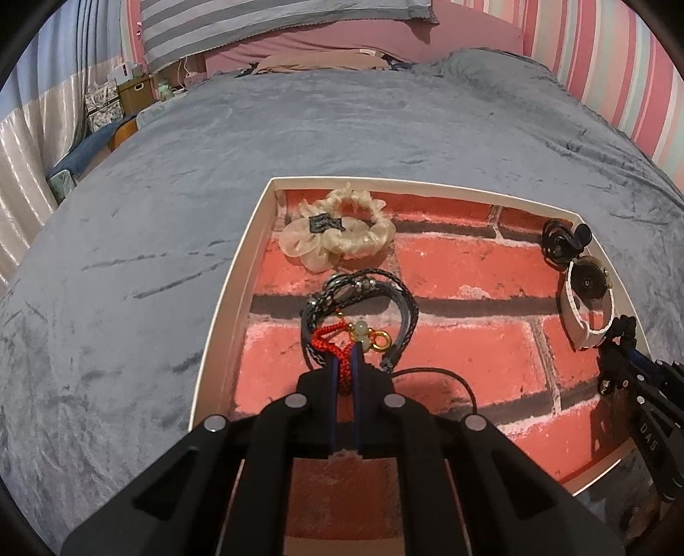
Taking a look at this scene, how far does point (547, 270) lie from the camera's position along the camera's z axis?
0.19m

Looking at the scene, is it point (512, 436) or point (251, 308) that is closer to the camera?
point (512, 436)

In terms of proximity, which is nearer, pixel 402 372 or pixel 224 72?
pixel 402 372

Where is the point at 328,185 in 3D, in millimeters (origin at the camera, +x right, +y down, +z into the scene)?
(-11, -78, 206)

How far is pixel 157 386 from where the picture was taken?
126mm

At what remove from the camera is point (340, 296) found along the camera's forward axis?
16.1 centimetres

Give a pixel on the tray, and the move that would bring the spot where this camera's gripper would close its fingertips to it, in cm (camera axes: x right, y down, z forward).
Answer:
(222, 324), offset (-6.3, -1.2, -0.3)

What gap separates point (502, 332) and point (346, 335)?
0.353ft

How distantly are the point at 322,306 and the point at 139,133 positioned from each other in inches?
31.28

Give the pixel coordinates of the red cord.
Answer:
[328,345]

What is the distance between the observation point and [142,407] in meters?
0.12

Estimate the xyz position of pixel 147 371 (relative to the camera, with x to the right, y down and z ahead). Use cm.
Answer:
(-13.0, 6.0, 13.2)

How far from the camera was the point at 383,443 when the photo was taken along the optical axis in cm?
6.2

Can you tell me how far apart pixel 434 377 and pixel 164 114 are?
3.236ft

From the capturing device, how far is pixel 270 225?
0.660 feet

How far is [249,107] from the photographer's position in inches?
19.20

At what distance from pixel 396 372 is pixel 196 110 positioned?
2.611ft

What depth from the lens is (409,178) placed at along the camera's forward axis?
269mm
